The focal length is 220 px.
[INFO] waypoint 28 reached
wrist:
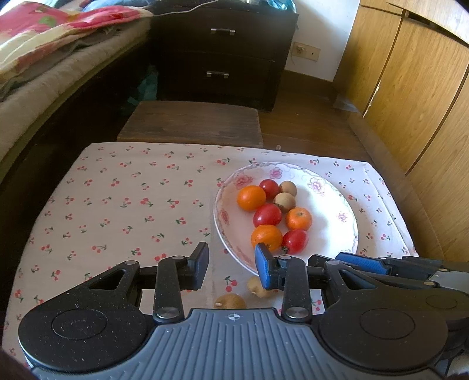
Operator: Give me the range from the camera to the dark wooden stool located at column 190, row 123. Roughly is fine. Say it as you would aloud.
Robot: Forty-one centimetres
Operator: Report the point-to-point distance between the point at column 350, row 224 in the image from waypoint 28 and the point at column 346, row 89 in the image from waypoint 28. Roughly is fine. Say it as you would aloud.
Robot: One hundred fifteen centimetres
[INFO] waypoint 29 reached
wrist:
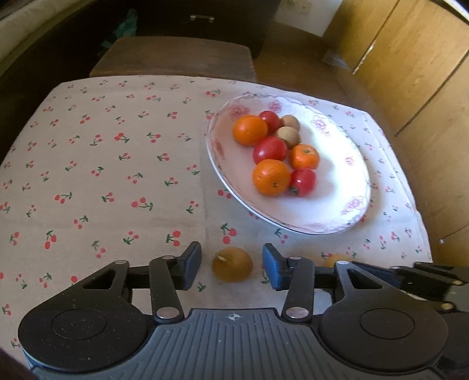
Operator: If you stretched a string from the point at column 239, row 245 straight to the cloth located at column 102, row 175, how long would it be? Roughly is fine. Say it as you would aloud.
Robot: Fifteen centimetres
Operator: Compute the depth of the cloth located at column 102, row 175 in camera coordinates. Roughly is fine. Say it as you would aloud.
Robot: Eighteen centimetres
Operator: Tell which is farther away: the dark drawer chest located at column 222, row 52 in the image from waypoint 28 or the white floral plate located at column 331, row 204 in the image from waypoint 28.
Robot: The dark drawer chest
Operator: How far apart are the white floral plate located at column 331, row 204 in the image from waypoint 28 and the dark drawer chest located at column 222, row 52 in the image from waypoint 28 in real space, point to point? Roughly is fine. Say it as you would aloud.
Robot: Seventy-eight centimetres
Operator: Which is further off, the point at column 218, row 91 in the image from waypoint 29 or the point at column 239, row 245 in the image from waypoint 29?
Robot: The point at column 218, row 91 in the image from waypoint 29
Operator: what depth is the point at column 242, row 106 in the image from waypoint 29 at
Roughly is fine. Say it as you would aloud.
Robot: Twenty-four centimetres
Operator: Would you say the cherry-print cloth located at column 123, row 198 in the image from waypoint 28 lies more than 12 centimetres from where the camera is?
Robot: Yes
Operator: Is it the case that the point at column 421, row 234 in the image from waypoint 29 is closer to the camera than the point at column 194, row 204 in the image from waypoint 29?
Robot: No
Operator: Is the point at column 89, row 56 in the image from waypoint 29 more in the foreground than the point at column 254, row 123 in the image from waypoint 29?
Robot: No
